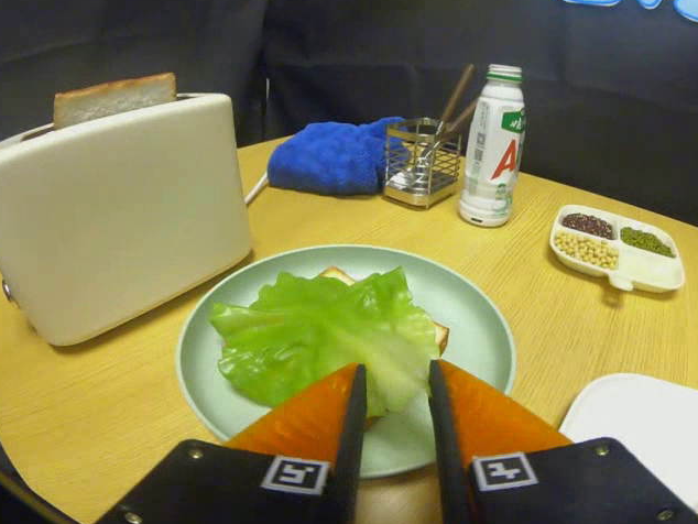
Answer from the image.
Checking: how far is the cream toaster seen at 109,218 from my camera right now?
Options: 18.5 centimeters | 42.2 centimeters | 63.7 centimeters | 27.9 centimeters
18.5 centimeters

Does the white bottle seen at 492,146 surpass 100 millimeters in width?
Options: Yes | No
No

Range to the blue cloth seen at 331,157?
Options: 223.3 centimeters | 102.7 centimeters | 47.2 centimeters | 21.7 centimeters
47.2 centimeters

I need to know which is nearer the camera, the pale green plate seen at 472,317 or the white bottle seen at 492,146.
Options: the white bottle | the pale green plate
the pale green plate

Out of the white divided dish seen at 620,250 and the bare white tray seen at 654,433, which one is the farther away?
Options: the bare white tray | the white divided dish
the white divided dish

